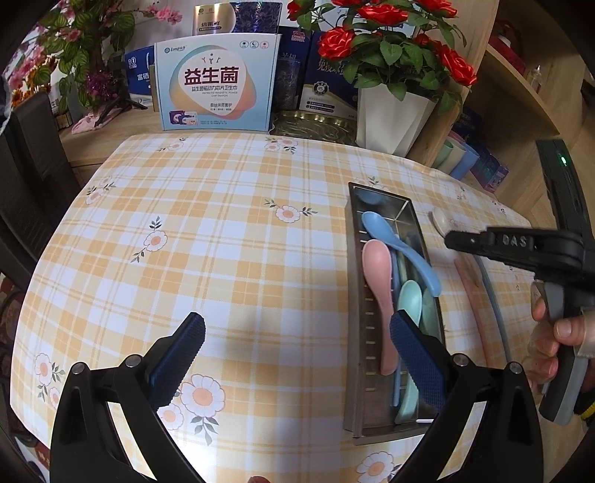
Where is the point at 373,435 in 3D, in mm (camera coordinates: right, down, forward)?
(57, 137, 117)

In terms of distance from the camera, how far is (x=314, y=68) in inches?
19.11

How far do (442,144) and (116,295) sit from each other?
0.599m

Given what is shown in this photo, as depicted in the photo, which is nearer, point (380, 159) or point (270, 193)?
point (270, 193)

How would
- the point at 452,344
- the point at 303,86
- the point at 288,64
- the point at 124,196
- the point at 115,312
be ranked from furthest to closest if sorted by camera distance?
the point at 303,86, the point at 288,64, the point at 124,196, the point at 452,344, the point at 115,312

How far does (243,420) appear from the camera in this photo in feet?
0.478

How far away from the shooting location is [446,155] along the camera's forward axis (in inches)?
16.96

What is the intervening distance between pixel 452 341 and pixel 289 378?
7.82 inches

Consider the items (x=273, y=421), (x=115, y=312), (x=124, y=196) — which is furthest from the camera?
(x=124, y=196)

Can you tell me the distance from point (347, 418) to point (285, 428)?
0.053 meters

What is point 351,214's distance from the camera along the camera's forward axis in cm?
25.1

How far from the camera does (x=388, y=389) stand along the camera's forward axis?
0.577 ft

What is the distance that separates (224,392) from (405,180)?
0.441 m

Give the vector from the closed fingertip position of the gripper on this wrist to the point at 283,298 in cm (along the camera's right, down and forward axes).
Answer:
(-1.2, 1.5, 9.0)

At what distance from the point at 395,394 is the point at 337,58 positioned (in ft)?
1.497

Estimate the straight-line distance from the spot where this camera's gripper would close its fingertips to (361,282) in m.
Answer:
0.089

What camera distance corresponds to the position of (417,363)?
7.4 cm

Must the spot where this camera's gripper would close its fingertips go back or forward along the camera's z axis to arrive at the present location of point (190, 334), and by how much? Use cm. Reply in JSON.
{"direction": "back", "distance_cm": 4.1}

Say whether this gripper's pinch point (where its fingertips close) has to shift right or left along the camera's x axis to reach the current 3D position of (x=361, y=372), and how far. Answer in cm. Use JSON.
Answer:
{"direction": "right", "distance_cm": 4.9}

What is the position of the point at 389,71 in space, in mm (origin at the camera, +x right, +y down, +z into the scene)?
(162, -303, 285)

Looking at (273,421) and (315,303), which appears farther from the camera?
(315,303)

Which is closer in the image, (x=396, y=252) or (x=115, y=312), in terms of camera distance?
(x=115, y=312)

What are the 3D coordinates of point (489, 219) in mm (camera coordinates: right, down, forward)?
(465, -66, 403)

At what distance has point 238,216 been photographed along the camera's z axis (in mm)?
274

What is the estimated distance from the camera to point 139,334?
0.555 ft

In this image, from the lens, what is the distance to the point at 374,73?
294 mm

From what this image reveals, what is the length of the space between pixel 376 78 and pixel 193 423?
514 mm
